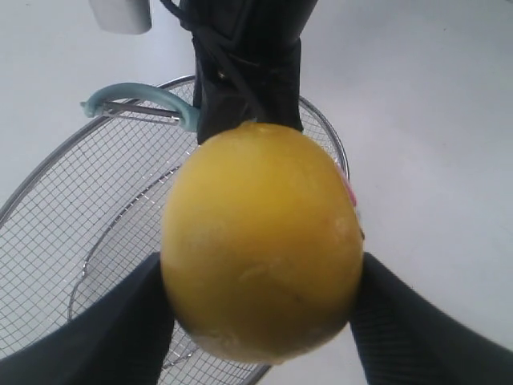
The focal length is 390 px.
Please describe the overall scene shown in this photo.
A yellow-orange, fruit-like object is in the foreground, close to the camera, with dark gripper parts around it. Behind it is a round wire mesh basket on a pale surface, and a curved teal piece is visible near the basket's rim.
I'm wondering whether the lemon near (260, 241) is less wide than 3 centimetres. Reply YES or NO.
NO
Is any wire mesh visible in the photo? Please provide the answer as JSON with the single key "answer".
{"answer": "yes"}
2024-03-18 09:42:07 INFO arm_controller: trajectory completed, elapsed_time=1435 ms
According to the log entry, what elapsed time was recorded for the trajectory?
1435 ms
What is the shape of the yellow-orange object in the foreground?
Roughly round
